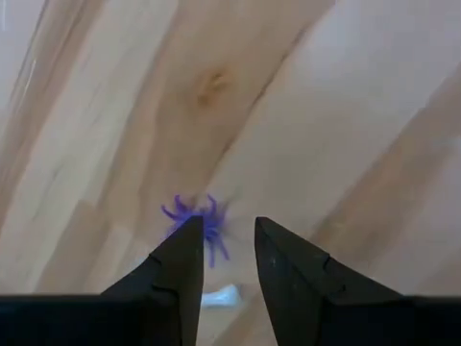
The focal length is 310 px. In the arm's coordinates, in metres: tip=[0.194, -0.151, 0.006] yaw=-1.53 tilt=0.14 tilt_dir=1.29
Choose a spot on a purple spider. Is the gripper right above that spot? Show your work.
Purple spider: at (212, 231)
Spot straight below the gripper: (232, 209)
Gap right in the picture ≈ -0.007 m
Gap up in the picture ≈ -0.011 m
Picture right, in the arm's axes = (cos(yaw), sin(yaw)) = (cos(-1.53), sin(-1.53)) = (0.041, -0.999)
Picture up, in the arm's axes = (-sin(yaw), cos(yaw)) = (0.999, 0.041)
Move = gap right * picture right + gap up * picture up = -0.007 * (0.041, -0.999) + (-0.011) * (0.999, 0.041) = (-0.011, 0.007) m
Target = tip + move = (0.194, -0.151) + (-0.011, 0.007) = (0.183, -0.144) m
Length of the move = sqrt((-0.011)^2 + 0.007^2) = 0.013 m
Lined up (within 0.02 m)? 0.013 < 0.02, so yes
